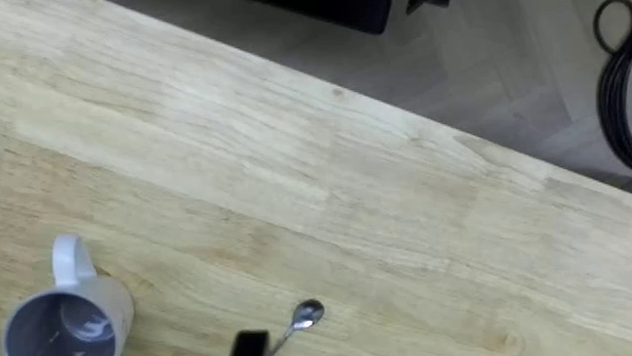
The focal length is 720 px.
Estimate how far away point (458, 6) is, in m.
1.449
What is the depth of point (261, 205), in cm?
65.9
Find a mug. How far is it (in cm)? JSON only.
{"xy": [66, 331], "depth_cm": 64.8}
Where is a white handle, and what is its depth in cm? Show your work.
Position in the image: (70, 257)
Edges: (68, 234), (76, 285)
Span in pixels = sqrt((76 - 68)**2 + (285 - 234)**2) = 52 px
Actual span ~ 3.9 cm
Distance from the camera = focal length * actual span / span in pixels = 720 * 3.9 / 52 = 54.0 cm
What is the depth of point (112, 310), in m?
0.557
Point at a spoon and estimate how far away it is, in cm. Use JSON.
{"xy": [310, 311], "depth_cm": 67.4}
